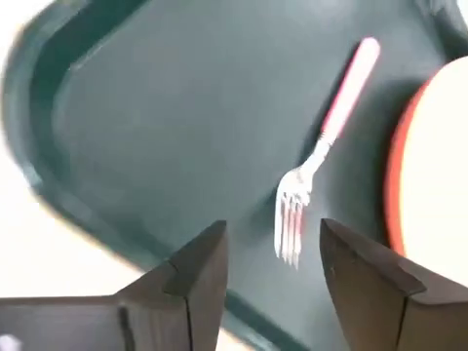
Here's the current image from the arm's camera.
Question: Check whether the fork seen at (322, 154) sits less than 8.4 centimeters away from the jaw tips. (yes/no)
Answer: No

